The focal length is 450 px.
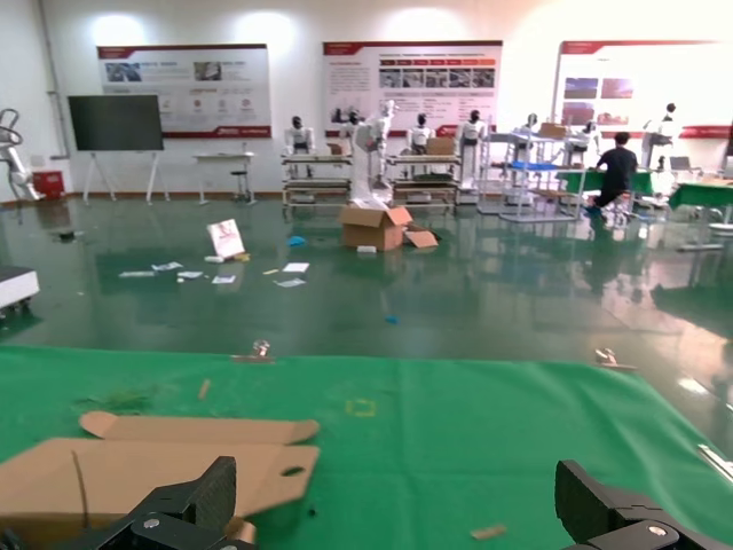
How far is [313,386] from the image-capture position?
26.82 inches

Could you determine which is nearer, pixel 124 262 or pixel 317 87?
pixel 124 262

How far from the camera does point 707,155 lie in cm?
670.8

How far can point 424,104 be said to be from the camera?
23.512ft

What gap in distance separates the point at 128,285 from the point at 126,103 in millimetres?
4750

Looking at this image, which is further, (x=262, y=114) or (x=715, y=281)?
(x=262, y=114)

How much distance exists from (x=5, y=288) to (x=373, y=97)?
5.862m

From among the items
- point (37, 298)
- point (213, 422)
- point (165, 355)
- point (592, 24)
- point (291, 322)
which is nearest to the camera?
point (213, 422)

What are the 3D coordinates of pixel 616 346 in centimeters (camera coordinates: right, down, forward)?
(155.6, 43.1, 279.9)

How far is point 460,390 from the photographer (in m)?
0.672

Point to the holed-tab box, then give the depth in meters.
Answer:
(150,464), 0.484 meters

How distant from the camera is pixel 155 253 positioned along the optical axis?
14.523ft

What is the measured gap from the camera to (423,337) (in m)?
2.846

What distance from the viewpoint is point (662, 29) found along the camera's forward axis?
6.502 m

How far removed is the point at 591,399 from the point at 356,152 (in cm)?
549.9

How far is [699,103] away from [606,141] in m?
1.400

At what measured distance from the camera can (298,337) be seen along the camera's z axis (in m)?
2.778

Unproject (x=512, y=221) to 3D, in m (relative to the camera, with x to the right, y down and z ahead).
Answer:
(2.020, -0.792, 6.315)
